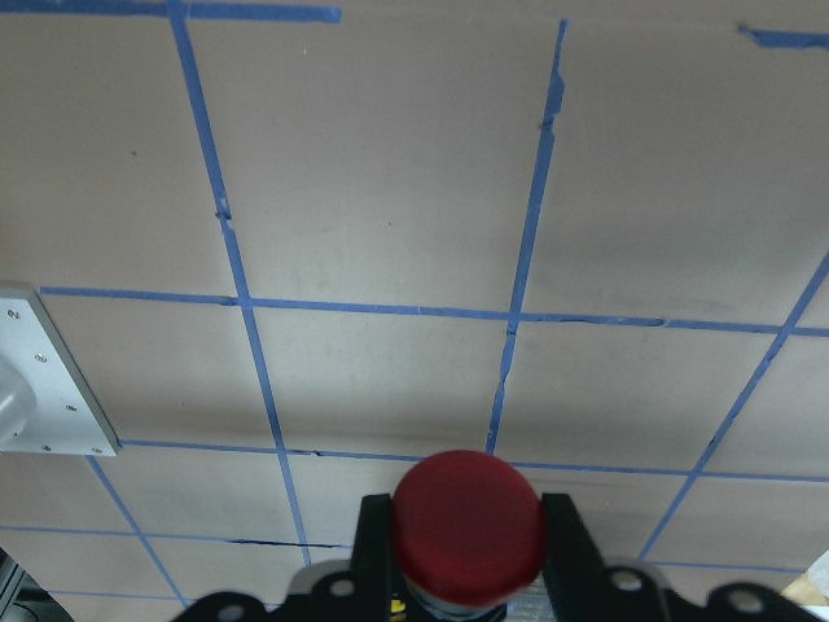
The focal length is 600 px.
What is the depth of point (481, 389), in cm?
60.3
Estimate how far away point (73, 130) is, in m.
0.426
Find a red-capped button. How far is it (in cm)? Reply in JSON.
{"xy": [468, 512], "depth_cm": 13.9}
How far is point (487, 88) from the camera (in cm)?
39.0
